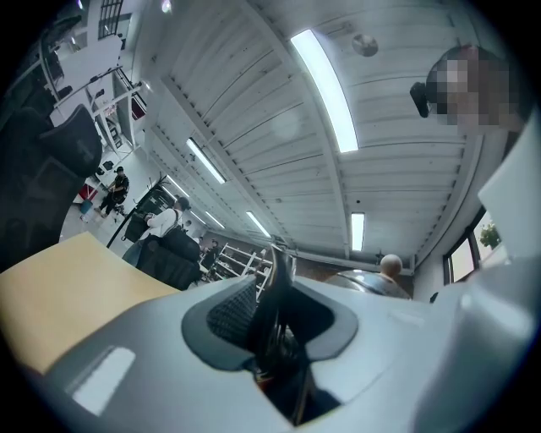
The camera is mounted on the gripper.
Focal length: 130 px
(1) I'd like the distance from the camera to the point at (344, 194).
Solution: About 1601 millimeters.
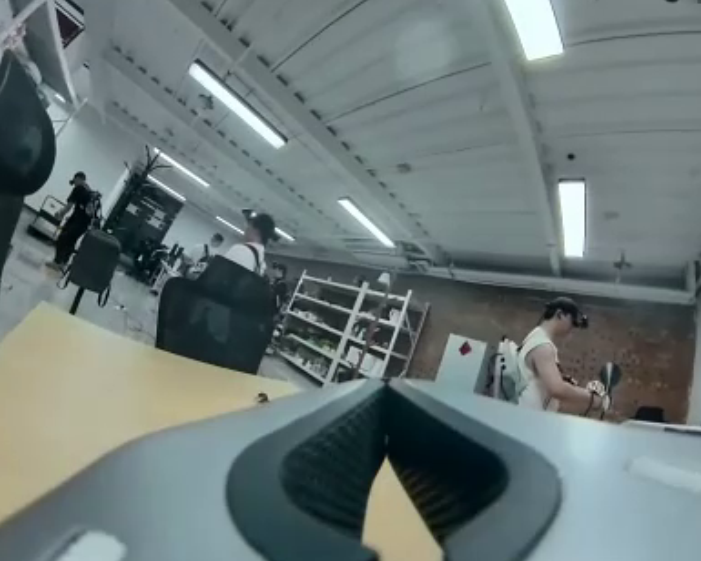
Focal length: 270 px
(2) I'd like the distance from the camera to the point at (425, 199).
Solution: About 2648 millimeters.
